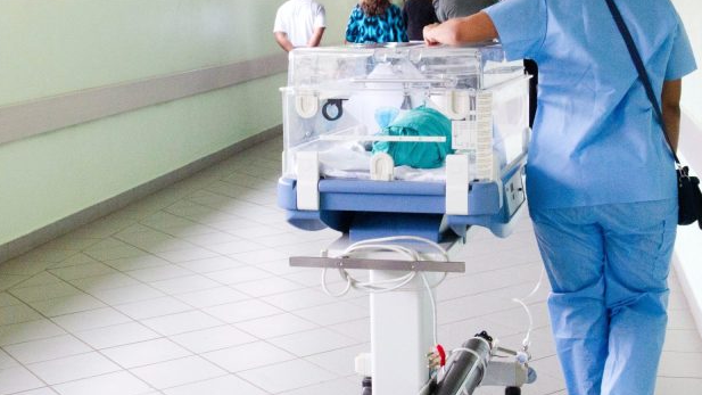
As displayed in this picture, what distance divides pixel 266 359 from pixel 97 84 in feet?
11.9

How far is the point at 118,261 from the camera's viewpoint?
233 inches

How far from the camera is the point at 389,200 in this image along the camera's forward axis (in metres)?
2.68

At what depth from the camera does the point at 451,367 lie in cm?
297

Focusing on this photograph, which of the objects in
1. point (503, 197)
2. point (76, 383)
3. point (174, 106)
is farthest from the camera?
point (174, 106)

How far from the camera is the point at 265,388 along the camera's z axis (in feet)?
12.7

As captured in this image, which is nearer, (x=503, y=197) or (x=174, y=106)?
(x=503, y=197)

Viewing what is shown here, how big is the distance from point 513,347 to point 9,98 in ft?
10.8

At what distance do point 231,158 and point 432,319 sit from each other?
7.22 metres

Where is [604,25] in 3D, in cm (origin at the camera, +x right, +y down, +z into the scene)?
(68, -46, 289)

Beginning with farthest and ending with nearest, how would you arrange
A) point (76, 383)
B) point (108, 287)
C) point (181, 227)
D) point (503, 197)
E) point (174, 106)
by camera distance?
point (174, 106) → point (181, 227) → point (108, 287) → point (76, 383) → point (503, 197)

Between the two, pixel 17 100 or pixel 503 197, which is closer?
pixel 503 197

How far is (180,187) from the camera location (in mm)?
8479

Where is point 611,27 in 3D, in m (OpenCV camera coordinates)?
(0.70, -0.46, 2.89)

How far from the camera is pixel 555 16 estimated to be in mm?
2893

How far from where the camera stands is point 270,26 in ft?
37.8

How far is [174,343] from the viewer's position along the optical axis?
14.6ft

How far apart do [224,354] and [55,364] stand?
25.3 inches

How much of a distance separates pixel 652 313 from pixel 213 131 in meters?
7.02

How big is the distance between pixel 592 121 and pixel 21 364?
246 centimetres

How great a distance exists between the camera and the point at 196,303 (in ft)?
16.6

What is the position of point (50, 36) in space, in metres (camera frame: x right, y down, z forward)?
(-1.81, -0.97, 6.61)

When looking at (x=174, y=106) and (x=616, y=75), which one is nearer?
(x=616, y=75)
